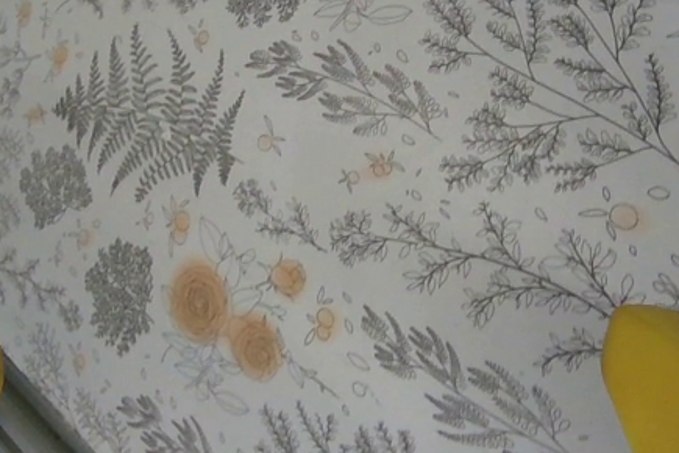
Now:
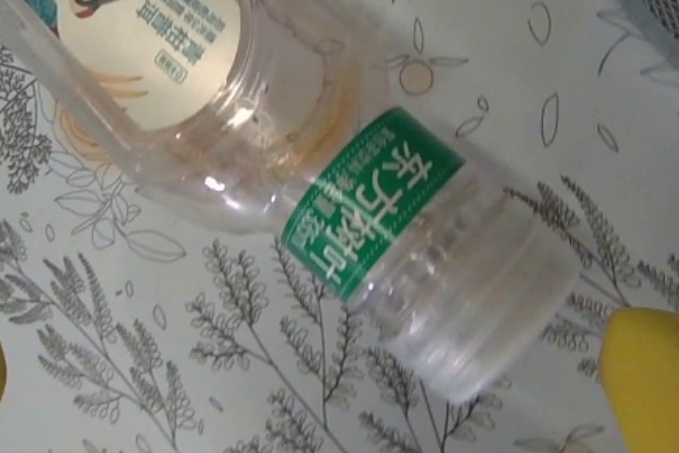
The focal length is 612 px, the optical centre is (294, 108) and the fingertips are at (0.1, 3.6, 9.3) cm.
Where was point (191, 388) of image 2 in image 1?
[433, 91]
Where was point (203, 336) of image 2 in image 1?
[435, 56]
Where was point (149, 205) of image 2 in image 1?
out of view
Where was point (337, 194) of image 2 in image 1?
out of view
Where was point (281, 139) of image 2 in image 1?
out of view
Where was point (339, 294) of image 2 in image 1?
out of view
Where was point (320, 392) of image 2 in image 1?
[524, 58]
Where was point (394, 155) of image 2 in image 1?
out of view
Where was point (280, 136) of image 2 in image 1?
out of view
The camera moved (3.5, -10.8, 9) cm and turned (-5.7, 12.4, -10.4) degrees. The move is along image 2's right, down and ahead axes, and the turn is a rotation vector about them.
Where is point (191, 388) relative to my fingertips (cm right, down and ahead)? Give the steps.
Match in image 1: (433, 91)
Lens distortion: small
Corrected for the turn = (433, 91) rotated by (5.7, -12.4, 10.4) degrees = (305, 44)
Shift in y = 44 - 388 = -344 px
Pixels from centre = 44 - 108 = -64 px
Depth = (focal length * move down - pixels from centre * move ahead) / shift = (612 * (-10.8) - (-64) * 9) / (-344) = (-6609.6 - (-576)) / (-344) = -6033.6 / (-344) = 17.5 cm
Right of the camera = (x - centre x) * depth / focal length = (191 - 294) * 17.5 / 612 = -2.9 cm
Down from the camera = (y - centre y) * depth / focal length = (388 - 108) * 17.5 / 612 = 8.0 cm
From the fingertips = (right, down, depth) - fingertips = (-2.9, 8.0, 17.5) - (0.1, 3.6, 9.3) = (-3.0, 4.4, 8.2) cm
If I closed now, would that point be between the fingertips? no
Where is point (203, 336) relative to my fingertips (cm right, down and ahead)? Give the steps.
Match in image 1: (435, 56)
Lens distortion: small
Corrected for the turn = (435, 56) rotated by (5.7, -12.4, 10.4) degrees = (314, 10)
Shift in y = 10 - 336 = -326 px
Pixels from centre = 10 - 108 = -98 px
Depth = (focal length * move down - pixels from centre * move ahead) / shift = (612 * (-10.8) - (-98) * 9) / (-326) = (-6609.6 - (-882)) / (-326) = -5727.6 / (-326) = 17.6 cm
Right of the camera = (x - centre x) * depth / focal length = (203 - 294) * 17.6 / 612 = -2.6 cm
Down from the camera = (y - centre y) * depth / focal length = (336 - 108) * 17.6 / 612 = 6.6 cm
From the fingertips = (right, down, depth) - fingertips = (-2.6, 6.6, 17.6) - (0.1, 3.6, 9.3) = (-2.7, 3.0, 8.3) cm
If I closed now, would that point be between the fingertips? no
